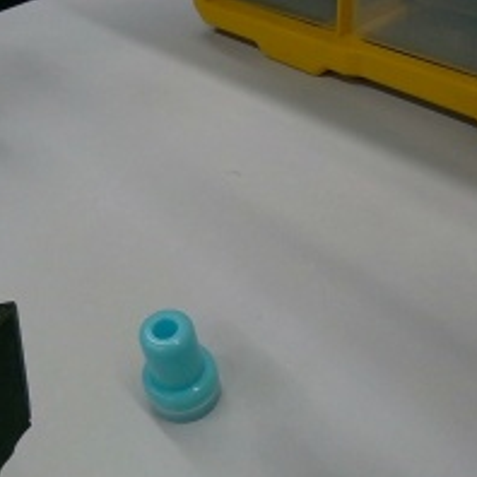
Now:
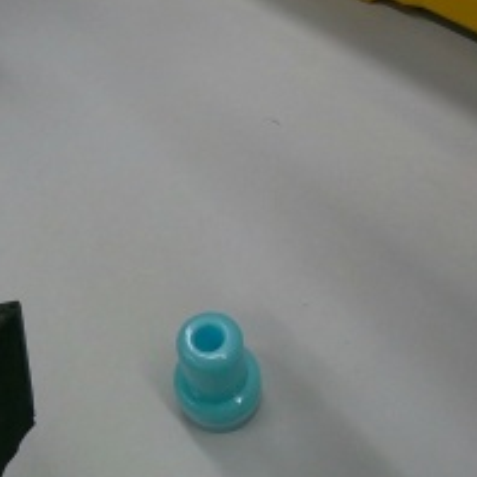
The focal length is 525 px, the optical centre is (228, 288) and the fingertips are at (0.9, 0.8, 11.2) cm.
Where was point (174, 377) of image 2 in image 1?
[142, 375]
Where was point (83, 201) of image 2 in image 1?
[68, 244]
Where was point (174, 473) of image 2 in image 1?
[144, 458]
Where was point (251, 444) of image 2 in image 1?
[214, 432]
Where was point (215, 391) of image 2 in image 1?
[175, 380]
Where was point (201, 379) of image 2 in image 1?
[160, 368]
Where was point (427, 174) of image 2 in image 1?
[368, 208]
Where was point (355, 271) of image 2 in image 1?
[304, 286]
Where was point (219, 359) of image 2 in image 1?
[173, 345]
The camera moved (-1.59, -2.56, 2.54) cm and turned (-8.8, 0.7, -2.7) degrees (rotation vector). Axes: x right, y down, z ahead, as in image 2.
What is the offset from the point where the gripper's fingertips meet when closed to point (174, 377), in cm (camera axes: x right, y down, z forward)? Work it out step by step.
Match in image 1: (142, 375)
Lens distortion: small
Without the rotation = (142, 375) rotated by (8.8, -0.7, 2.7) degrees = (134, 289)
Shift in y = 289 - 377 = -88 px
Pixels from centre = 289 - 288 = 1 px
Depth = (focal length * move down - pixels from centre * move ahead) / shift = (525 * (-2.56) - 1 * 2.54) / (-88) = (-1344 - 2.54) / (-88) = -1346.54 / (-88) = 15.3 cm
Right of the camera = (x - centre x) * depth / focal length = (174 - 228) * 15.3 / 525 = -1.6 cm
Down from the camera = (y - centre y) * depth / focal length = (377 - 288) * 15.3 / 525 = 2.6 cm
Offset = (right, down, depth) - fingertips = (-1.6, 2.6, 15.3) - (0.9, 0.8, 11.2) = (-2.5, 1.8, 4.1) cm
Between the fingers? no
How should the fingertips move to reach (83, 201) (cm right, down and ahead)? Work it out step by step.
Match in image 1: (68, 244)
Lens distortion: small
Without the rotation = (68, 244) rotated by (8.8, -0.7, 2.7) degrees = (61, 153)
Shift in y = 153 - 201 = -48 px
Pixels from centre = 153 - 288 = -135 px
Depth = (focal length * move down - pixels from centre * move ahead) / shift = (525 * (-2.56) - (-135) * 2.54) / (-48) = (-1344 - (-342.9)) / (-48) = -1001.1 / (-48) = 20.9 cm
Right of the camera = (x - centre x) * depth / focal length = (83 - 228) * 20.9 / 525 = -5.8 cm
Down from the camera = (y - centre y) * depth / focal length = (201 - 288) * 20.9 / 525 = -3.5 cm
Offset = (right, down, depth) - fingertips = (-5.8, -3.5, 20.9) - (0.9, 0.8, 11.2) = (-6.7, -4.3, 9.7) cm
Between the fingers? no
